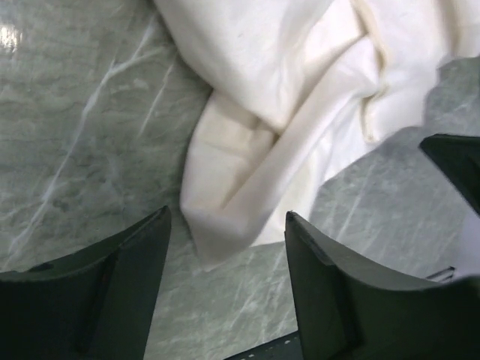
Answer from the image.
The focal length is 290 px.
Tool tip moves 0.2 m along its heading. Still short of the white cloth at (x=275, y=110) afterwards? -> no
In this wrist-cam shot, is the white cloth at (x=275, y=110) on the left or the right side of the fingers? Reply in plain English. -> I'm going with right.
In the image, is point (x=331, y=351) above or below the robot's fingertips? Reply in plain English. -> Point (x=331, y=351) appears below the robot's fingertips in the image.
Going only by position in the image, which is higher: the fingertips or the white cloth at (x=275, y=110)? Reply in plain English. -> In the image, the white cloth at (x=275, y=110) appears higher than the fingertips.
